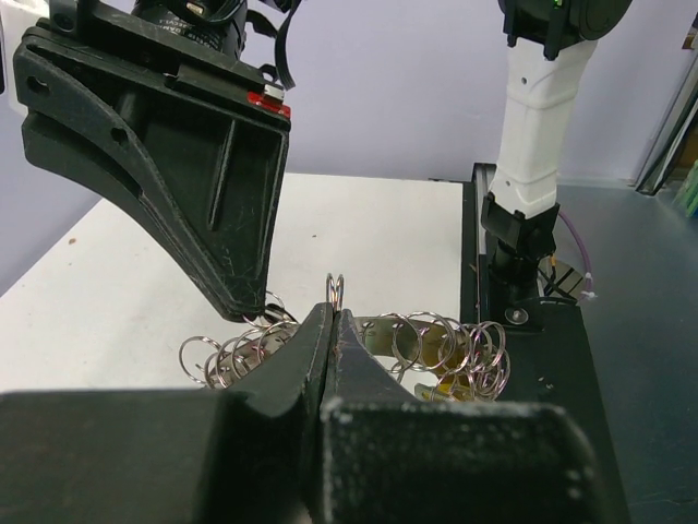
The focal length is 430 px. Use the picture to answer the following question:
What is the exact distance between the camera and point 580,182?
787mm

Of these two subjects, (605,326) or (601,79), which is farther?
(601,79)

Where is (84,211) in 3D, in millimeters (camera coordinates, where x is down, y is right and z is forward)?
(-108, -510, 826)

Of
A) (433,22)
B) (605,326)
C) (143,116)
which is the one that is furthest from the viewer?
(433,22)

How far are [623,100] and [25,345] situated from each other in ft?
3.25

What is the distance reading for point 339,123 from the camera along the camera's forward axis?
0.83 meters

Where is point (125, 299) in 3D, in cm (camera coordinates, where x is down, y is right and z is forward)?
(4.9, -33.3, 64.3)

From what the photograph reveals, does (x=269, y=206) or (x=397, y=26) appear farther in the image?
(x=397, y=26)

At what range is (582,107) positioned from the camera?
722 mm

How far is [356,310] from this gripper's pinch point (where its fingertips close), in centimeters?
45.5

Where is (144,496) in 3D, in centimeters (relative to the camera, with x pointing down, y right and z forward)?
(1.6, -1.4, 2.9)

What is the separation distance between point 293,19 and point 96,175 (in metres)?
0.66

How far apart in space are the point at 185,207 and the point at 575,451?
0.16 m

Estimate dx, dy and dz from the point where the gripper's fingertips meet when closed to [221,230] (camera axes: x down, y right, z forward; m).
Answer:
(-0.031, -0.044, 0.019)

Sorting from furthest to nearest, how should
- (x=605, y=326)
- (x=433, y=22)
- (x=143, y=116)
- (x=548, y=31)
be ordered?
(x=433, y=22)
(x=605, y=326)
(x=548, y=31)
(x=143, y=116)

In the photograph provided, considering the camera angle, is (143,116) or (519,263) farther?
(519,263)

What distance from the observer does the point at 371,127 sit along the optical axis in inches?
32.42

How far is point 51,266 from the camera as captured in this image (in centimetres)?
70.8

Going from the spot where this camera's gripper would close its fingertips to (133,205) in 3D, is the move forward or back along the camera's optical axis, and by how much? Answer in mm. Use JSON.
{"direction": "forward", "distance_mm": 29}

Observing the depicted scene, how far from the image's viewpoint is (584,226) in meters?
0.70

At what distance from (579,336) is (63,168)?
1.874ft

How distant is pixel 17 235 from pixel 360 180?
0.59m

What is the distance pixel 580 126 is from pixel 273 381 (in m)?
0.83

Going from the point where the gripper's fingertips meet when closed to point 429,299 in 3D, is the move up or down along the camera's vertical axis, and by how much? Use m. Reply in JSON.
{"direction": "down", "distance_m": 0.029}

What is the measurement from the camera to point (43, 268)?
70.7 centimetres

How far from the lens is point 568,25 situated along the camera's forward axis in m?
0.36

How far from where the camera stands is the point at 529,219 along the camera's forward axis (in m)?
0.50
